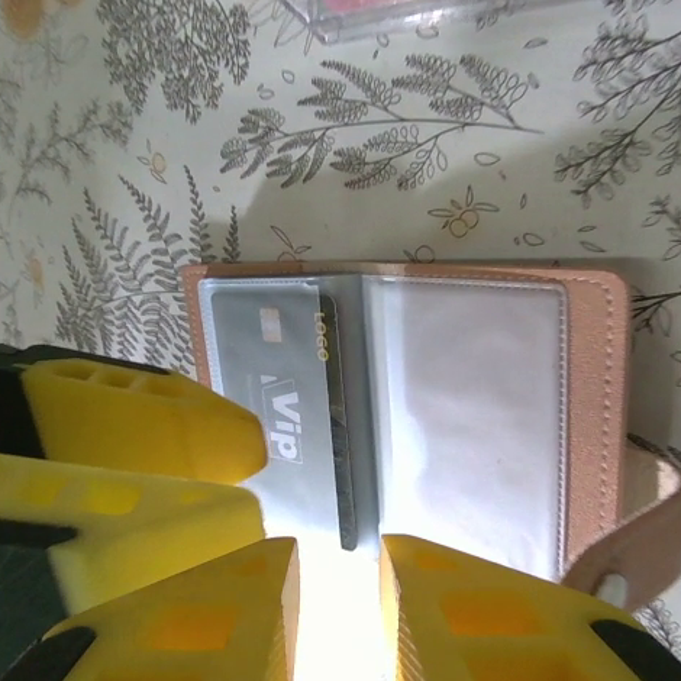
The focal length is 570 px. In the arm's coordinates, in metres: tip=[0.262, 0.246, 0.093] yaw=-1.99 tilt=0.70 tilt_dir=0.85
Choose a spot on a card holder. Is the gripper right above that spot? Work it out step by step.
Card holder: at (590, 420)
Spot straight below the gripper: (500, 435)
Error right in the image ≈ 0.021 m
Error up in the image ≈ 0.009 m
Image right, in the arm's axes = (cos(yaw), sin(yaw)) = (cos(-1.99), sin(-1.99)) = (-0.407, -0.913)
Image up, in the arm's axes = (-sin(yaw), cos(yaw)) = (0.913, -0.407)
Move = error right * image right + error up * image up = 0.021 * (-0.407, -0.913) + 0.009 * (0.913, -0.407) = (0.000, -0.023) m
Goal = tip + move = (0.262, 0.246) + (0.000, -0.023) = (0.262, 0.223) m
Distance to move = sqrt(0.000^2 + (-0.023)^2) = 0.023 m
Lined up (within 0.02 m)? 0.023 >= 0.02, so no
